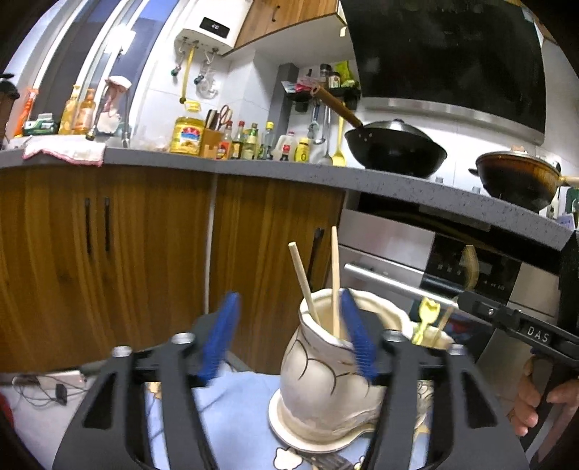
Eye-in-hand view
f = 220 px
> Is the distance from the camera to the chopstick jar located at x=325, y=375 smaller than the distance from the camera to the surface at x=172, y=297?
Yes.
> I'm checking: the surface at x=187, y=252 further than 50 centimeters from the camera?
Yes.
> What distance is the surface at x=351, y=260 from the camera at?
44.7 centimeters.
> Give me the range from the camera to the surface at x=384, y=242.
40.1 centimeters.
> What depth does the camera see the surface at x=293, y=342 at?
15.1 centimeters.
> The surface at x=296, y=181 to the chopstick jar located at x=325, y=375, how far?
42.5 centimeters.
